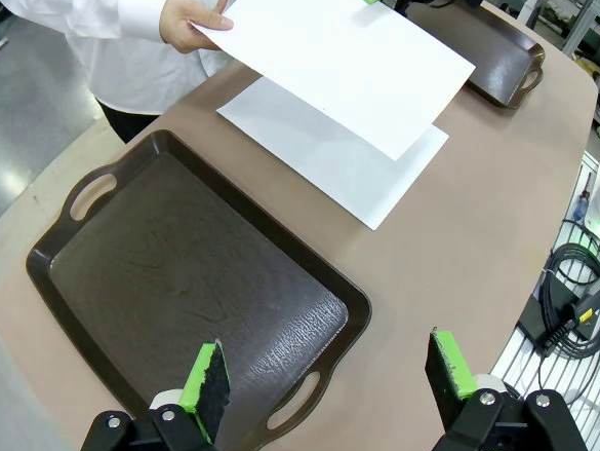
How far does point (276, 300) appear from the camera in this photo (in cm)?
43.4

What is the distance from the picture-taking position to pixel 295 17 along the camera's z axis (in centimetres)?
40.2

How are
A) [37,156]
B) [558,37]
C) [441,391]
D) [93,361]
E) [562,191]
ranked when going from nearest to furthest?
1. [441,391]
2. [93,361]
3. [562,191]
4. [37,156]
5. [558,37]

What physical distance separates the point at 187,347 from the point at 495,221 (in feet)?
1.487

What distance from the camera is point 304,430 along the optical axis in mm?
380

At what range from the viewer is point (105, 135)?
5.200 ft

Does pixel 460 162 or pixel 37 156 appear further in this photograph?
pixel 37 156

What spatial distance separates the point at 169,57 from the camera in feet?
1.939

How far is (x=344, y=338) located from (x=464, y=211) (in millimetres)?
252

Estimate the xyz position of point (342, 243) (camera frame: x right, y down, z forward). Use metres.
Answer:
(0.053, 0.023, 0.468)

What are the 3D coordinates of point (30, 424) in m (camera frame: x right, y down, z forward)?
(-1.111, 0.813, 1.069)

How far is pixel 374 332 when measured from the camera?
427 millimetres

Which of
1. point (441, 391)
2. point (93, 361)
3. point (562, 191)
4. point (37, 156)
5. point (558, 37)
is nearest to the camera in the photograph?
point (441, 391)

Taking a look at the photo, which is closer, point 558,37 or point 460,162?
point 460,162

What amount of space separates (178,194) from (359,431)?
0.378m

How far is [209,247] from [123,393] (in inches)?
8.36

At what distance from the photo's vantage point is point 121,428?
0.084 metres

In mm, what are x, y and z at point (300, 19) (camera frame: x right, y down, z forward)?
(-1, -249, 402)

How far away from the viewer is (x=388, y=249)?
468mm

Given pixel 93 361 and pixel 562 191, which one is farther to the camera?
pixel 562 191

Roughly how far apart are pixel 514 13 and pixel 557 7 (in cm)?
108.1

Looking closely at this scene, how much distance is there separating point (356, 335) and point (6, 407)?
1619 mm

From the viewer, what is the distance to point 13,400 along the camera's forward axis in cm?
109.8
